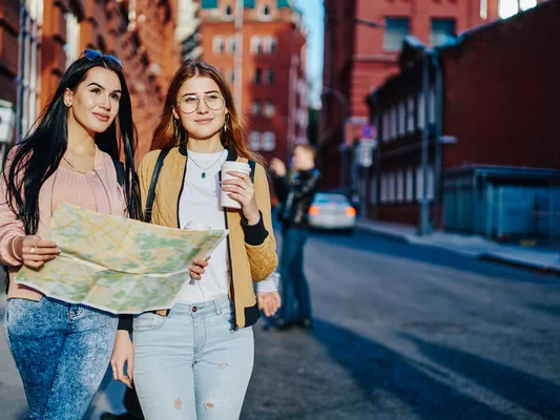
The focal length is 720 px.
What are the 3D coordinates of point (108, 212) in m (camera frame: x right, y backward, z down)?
(-0.58, -2.44, 0.01)

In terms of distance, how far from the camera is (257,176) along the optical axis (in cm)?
263

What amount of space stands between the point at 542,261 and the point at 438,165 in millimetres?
15474

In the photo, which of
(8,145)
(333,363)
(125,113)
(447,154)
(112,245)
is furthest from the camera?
(447,154)

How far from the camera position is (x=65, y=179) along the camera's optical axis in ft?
7.86

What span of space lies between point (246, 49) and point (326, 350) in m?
70.7

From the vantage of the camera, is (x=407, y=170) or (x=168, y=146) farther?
(x=407, y=170)

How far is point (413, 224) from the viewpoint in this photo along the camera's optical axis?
33514mm

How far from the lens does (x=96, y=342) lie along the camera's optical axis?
2361mm

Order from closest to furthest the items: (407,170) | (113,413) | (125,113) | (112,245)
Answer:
1. (112,245)
2. (125,113)
3. (113,413)
4. (407,170)

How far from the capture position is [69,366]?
7.62 feet

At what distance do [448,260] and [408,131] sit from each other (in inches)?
779

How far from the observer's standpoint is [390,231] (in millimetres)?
27308

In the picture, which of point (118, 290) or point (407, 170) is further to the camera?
point (407, 170)

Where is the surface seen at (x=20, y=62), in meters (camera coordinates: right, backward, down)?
(-4.00, -11.08, -2.28)

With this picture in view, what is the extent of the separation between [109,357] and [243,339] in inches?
18.4

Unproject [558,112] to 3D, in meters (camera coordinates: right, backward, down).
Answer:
(11.78, -30.78, -4.11)

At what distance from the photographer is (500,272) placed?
46.1 ft

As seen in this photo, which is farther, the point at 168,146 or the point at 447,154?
the point at 447,154

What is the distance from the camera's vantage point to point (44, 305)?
226cm

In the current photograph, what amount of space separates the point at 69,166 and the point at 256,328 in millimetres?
5510

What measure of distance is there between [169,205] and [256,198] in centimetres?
31

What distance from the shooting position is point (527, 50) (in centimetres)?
3066
